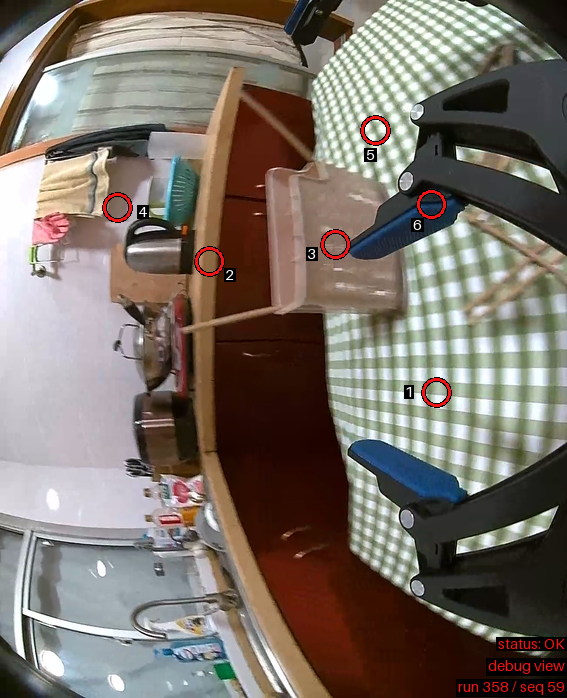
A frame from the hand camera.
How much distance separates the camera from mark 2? Approximately 0.575 metres.
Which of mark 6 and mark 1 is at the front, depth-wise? I'd say mark 6.
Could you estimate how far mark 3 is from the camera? Mark 3 sits about 0.239 metres away.
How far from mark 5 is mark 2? Around 0.440 metres.
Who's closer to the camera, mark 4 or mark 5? It's mark 5.
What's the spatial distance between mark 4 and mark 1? Estimated: 1.226 metres.
